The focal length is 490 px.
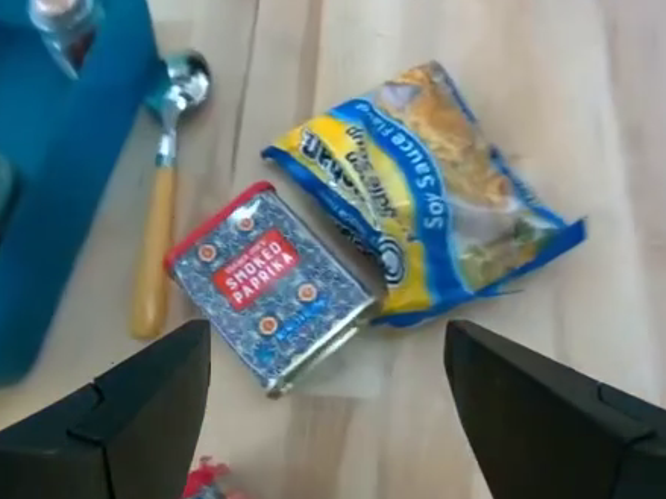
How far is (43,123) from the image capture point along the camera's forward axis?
0.986ft

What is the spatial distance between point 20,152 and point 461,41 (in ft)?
0.954

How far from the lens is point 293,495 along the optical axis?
0.228 meters

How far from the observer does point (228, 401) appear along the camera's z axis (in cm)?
24.2

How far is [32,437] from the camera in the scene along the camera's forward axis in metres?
0.054

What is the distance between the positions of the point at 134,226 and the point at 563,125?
10.19 inches

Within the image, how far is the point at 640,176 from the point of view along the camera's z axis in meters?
0.290

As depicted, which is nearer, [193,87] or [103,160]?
[103,160]

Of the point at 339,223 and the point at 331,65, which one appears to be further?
the point at 331,65

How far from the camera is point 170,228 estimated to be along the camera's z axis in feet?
0.895

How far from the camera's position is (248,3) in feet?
1.106

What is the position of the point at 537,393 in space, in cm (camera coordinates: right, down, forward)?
(3.1, 2.2, 7.7)

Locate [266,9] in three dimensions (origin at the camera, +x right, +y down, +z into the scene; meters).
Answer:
(-0.047, -0.165, 0.335)

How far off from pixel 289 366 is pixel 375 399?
61 millimetres

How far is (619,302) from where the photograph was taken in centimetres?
26.4

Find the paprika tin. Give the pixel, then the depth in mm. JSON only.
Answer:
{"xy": [270, 285], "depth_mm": 219}

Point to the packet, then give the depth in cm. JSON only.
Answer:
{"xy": [420, 188], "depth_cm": 24.9}

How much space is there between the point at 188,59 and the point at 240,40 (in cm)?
3.8

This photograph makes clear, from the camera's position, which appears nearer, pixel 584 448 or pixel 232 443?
pixel 584 448
